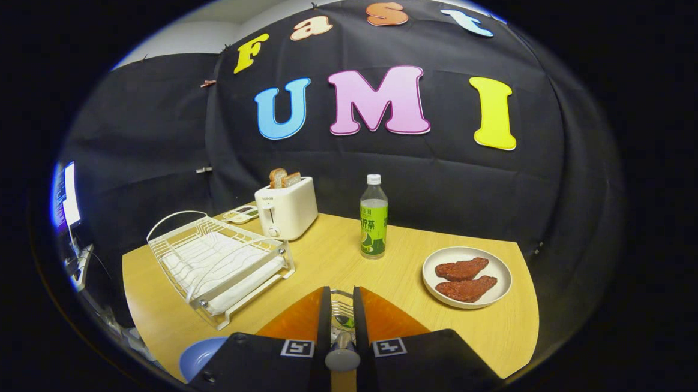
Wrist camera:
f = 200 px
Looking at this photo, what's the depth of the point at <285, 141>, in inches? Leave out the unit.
31.7
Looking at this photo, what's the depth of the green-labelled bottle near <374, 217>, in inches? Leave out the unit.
16.5
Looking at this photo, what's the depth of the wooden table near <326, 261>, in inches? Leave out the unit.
18.0
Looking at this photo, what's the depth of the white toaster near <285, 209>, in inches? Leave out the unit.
20.2
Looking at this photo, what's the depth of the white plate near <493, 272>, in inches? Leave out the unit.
12.8
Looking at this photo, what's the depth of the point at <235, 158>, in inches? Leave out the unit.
38.3
